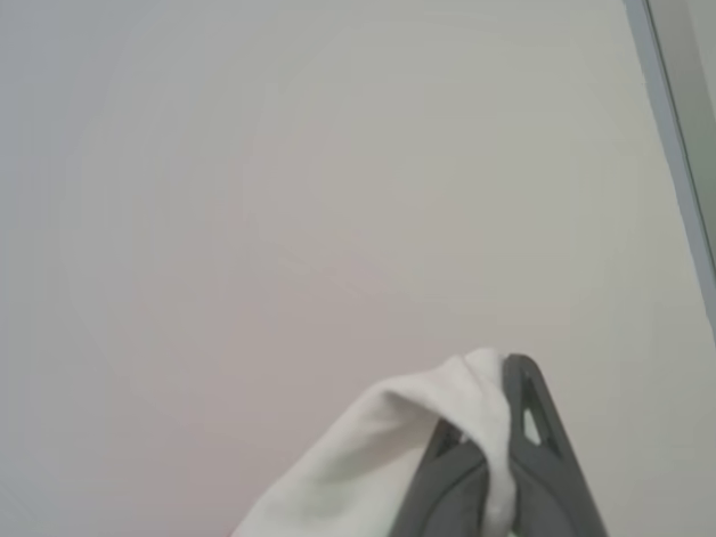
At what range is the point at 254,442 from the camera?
0.376 metres

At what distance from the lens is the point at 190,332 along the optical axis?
1.258 feet

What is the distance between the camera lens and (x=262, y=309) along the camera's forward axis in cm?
37.2

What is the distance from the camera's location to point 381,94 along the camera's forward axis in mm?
361

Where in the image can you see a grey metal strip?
(704, 205)

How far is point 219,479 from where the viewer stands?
1.269ft

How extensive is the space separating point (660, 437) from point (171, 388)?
1.032 feet

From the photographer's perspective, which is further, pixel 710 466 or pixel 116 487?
pixel 116 487

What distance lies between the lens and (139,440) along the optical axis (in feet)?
1.309

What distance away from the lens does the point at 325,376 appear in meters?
0.359

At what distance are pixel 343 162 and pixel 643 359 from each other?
0.762ft

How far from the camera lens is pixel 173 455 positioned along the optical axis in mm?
392

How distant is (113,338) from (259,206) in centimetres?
12.6

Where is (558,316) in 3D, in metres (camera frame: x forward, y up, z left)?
(0.350, -0.032, -0.128)

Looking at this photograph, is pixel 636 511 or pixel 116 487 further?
pixel 116 487

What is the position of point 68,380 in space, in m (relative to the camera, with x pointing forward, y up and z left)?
(0.408, -0.072, 0.180)
